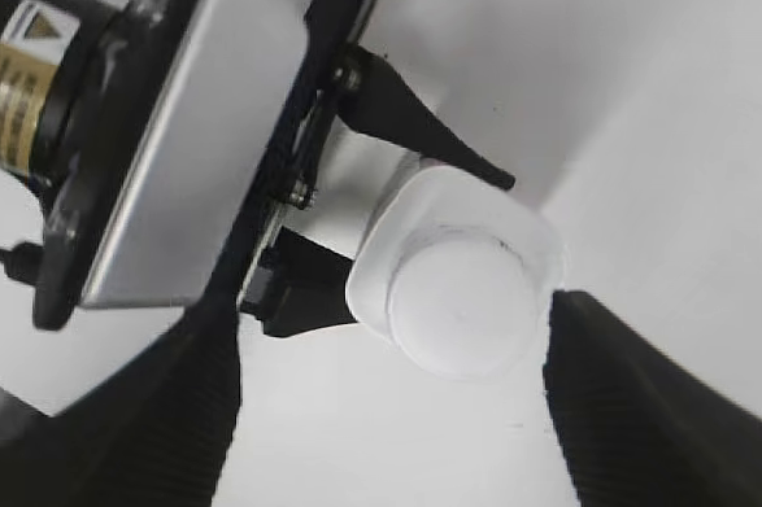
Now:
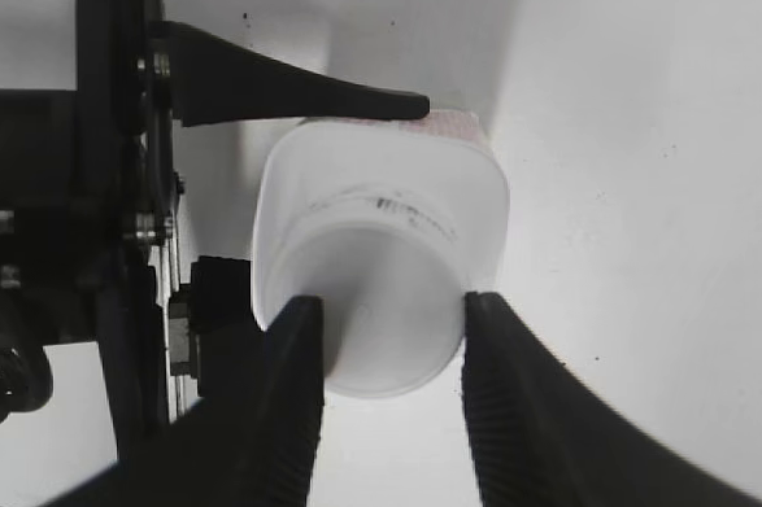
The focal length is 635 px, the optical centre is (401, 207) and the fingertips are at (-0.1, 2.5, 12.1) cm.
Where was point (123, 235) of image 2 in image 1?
[281, 191]
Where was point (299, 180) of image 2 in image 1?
[430, 205]
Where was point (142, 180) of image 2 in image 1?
[296, 155]
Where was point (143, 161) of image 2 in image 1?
[297, 140]
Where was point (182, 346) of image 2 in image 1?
[259, 291]
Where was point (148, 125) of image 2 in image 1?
[310, 115]
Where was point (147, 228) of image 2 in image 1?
[300, 193]
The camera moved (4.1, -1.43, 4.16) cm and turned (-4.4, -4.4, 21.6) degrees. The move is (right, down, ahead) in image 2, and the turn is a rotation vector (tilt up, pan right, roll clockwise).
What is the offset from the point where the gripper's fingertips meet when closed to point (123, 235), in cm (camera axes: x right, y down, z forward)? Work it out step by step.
Match in image 1: (281, 191)
Lens distortion: small
With the camera's turn undone = (281, 191) rotated by (4.4, 4.4, -21.6) degrees = (323, 180)
Parallax in x = 323 − 123 = 200 px
Pixels from centre = 323 − 401 = -78 px
Depth = (focal length × move right − pixels from centre × move ahead) ÷ parallax = (635 × 4.1 − (-78) × 4.16) ÷ 200 = (2603.5 − (-324.48)) ÷ 200 = 2927.98 ÷ 200 = 14.6 cm
Right of the camera = (x − centre x) × depth ÷ focal length = (123 − 401) × 14.6 ÷ 635 = -6.4 cm
Down from the camera = (y − centre y) × depth ÷ focal length = (235 − 207) × 14.6 ÷ 635 = 0.6 cm
From the fingertips = (right, down, depth) − fingertips = (-6.4, 0.6, 14.6) − (-0.1, 2.5, 12.1) = (-6.3, -1.9, 2.5) cm
Is that point where the fingertips would close? no
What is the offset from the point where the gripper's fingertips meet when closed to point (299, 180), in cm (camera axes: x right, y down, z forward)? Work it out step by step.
Match in image 1: (430, 205)
Lens distortion: small
With the camera's turn undone = (430, 205) rotated by (4.4, 4.4, -21.6) degrees = (466, 137)
Parallax in x = 466 − 299 = 167 px
Pixels from centre = 466 − 401 = 65 px
Depth = (focal length × move right − pixels from centre × move ahead) ÷ parallax = (635 × 4.1 − 65 × 4.16) ÷ 167 = (2603.5 − 270.4) ÷ 167 = 2333.1 ÷ 167 = 14.0 cm
Right of the camera = (x − centre x) × depth ÷ focal length = (299 − 401) × 14.0 ÷ 635 = -2.2 cm
Down from the camera = (y − centre y) × depth ÷ focal length = (180 − 207) × 14.0 ÷ 635 = -0.6 cm
From the fingertips = (right, down, depth) − fingertips = (-2.2, -0.6, 14.0) − (-0.1, 2.5, 12.1) = (-2.1, -3.1, 1.9) cm
Is that point where the fingertips would close? no
